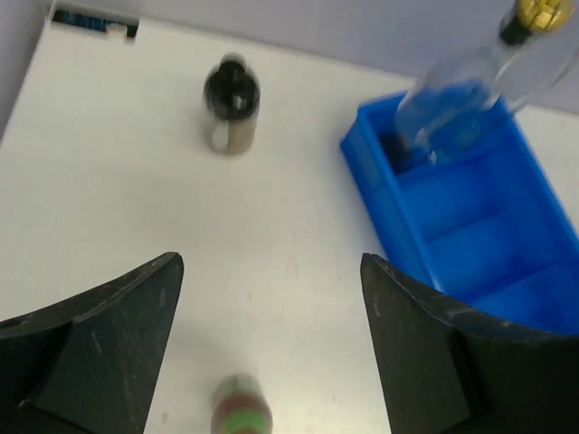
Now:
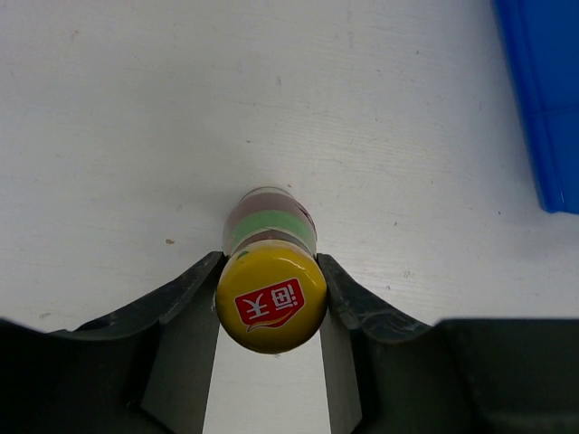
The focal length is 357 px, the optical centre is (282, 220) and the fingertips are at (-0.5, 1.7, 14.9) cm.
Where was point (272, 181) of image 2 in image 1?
[245, 365]
